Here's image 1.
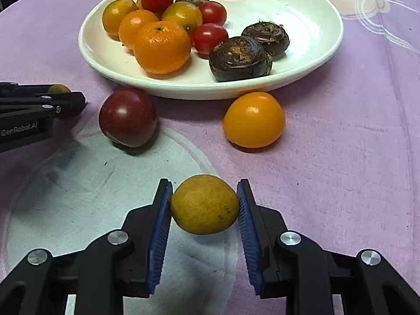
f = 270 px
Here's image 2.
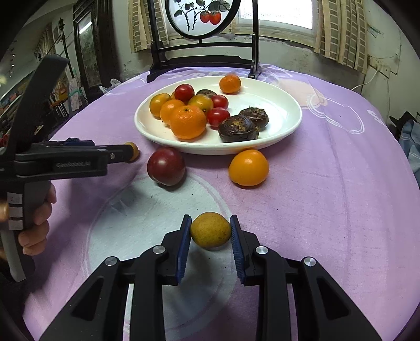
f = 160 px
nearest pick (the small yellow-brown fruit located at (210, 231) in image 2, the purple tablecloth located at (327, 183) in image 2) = small yellow-brown fruit
